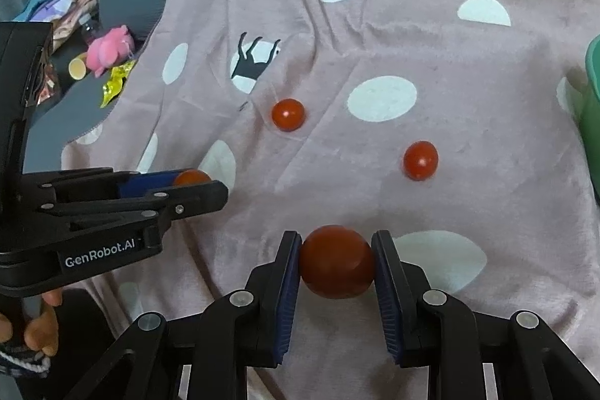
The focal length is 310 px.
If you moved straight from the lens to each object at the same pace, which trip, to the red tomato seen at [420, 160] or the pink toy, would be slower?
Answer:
the pink toy
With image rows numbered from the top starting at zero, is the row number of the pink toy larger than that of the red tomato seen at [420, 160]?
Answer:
no
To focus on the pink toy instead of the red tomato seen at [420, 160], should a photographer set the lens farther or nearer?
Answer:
farther
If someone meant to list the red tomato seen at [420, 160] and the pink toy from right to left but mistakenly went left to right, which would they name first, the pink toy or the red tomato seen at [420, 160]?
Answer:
the pink toy
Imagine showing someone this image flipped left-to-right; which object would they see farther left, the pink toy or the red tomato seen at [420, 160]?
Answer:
the red tomato
